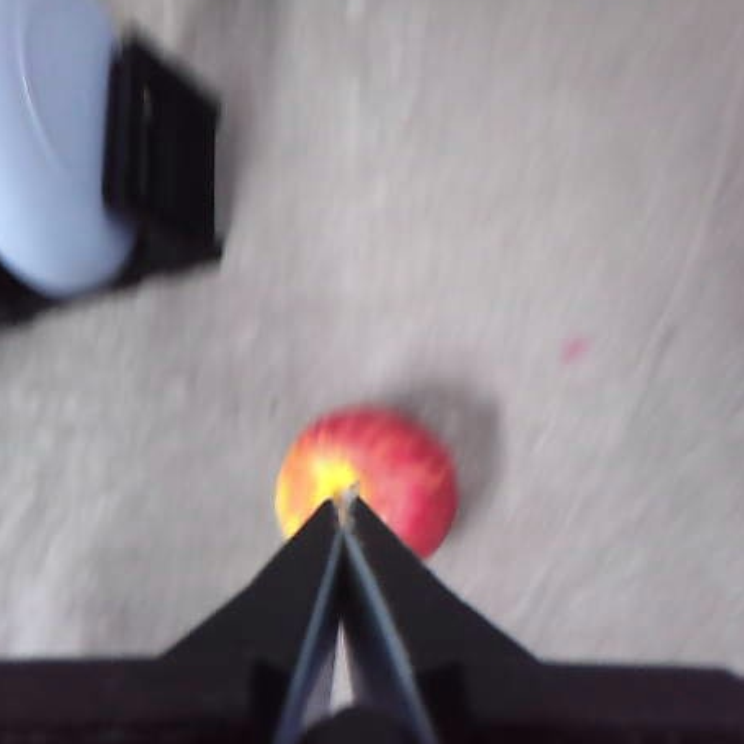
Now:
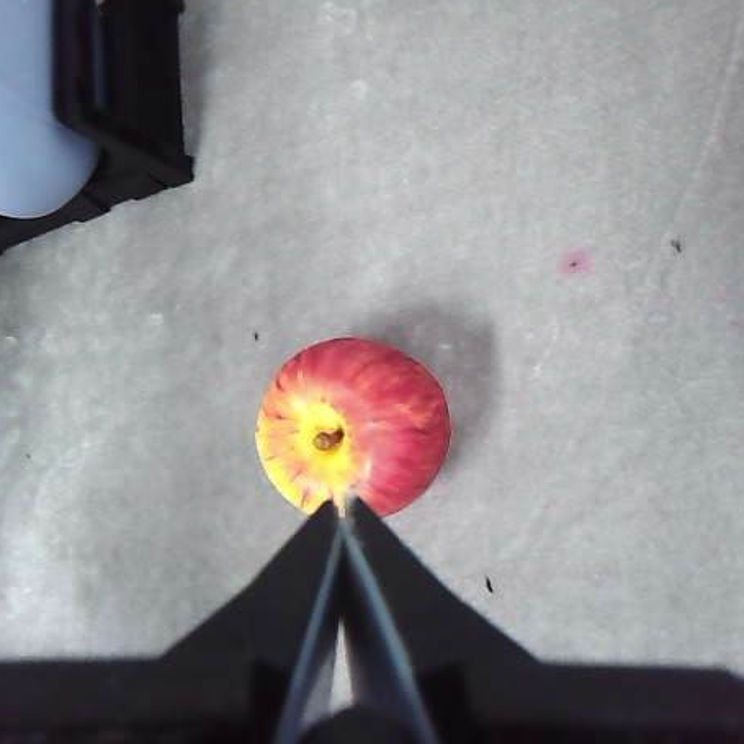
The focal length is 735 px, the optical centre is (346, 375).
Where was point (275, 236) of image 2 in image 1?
[297, 315]
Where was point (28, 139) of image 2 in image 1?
[80, 218]
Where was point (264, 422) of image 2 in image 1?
[284, 481]
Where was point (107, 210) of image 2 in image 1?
[137, 287]
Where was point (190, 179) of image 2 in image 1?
[219, 263]
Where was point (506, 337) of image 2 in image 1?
[510, 414]
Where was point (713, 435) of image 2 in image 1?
[703, 511]
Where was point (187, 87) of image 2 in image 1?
[221, 180]
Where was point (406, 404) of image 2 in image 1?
[418, 469]
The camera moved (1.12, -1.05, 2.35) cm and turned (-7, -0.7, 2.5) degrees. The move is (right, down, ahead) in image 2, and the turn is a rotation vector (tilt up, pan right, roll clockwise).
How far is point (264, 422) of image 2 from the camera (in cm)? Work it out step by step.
In image 1: (284, 481)
Lens distortion: small
Without the rotation = (284, 481) rotated by (7, 0.7, -2.5) degrees = (296, 393)
Parallax in x = 296 − 264 = 32 px
Pixels from centre = 296 − 346 = -50 px
Depth = (focal length × move right − pixels from centre × move ahead) / parallax = (735 × 1.12 − (-50) × 2.35) / 32 = (823.2 − (-117.5)) / 32 = 940.7 / 32 = 29.4 cm
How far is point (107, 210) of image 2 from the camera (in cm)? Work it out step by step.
In image 1: (137, 287)
Lens distortion: small
Without the rotation = (137, 287) rotated by (7, 0.7, -2.5) degrees = (137, 204)
Parallax in x = 137 − 107 = 30 px
Pixels from centre = 137 − 346 = -209 px
Depth = (focal length × move right − pixels from centre × move ahead) / parallax = (735 × 1.12 − (-209) × 2.35) / 30 = (823.2 − (-491.15)) / 30 = 1314.35 / 30 = 43.8 cm
